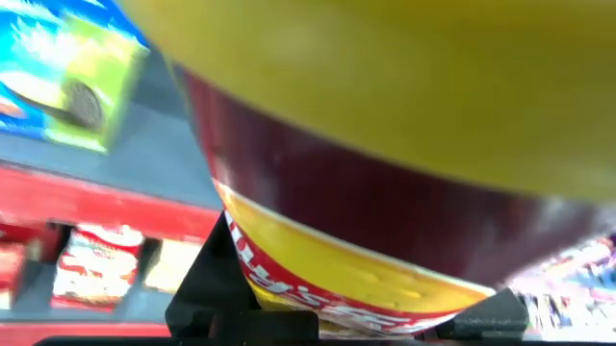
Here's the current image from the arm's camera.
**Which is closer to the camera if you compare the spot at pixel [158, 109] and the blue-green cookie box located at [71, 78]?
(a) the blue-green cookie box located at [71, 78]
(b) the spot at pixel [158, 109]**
a

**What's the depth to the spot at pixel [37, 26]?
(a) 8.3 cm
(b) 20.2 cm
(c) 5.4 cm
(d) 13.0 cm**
b

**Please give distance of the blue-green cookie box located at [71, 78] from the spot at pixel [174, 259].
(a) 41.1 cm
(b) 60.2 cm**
a

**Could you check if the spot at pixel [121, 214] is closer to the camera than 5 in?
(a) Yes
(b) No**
b

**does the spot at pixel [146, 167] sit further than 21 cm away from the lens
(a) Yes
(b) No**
a

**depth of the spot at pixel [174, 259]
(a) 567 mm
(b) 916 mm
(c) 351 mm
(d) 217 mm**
a

